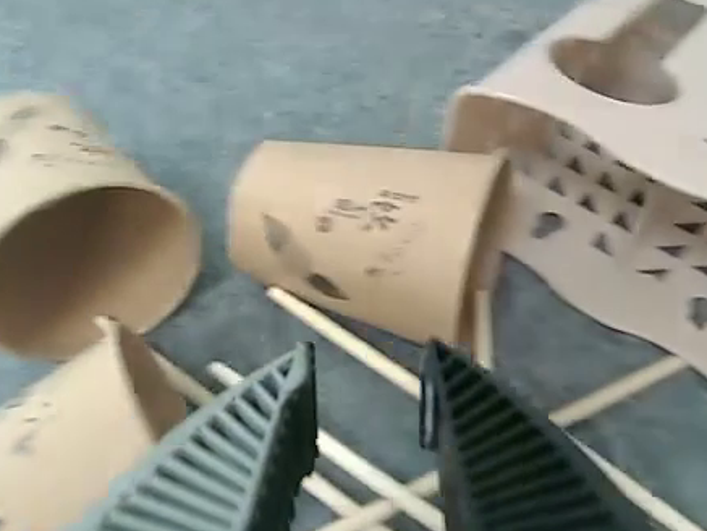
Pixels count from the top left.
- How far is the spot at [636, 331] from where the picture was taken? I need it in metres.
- Around 0.259 m.
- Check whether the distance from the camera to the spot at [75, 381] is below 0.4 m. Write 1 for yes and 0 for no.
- 1
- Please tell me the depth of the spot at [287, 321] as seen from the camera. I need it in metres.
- 0.273 m.
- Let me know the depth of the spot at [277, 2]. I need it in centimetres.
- About 39.4 cm.
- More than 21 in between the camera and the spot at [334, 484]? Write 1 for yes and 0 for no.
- 0
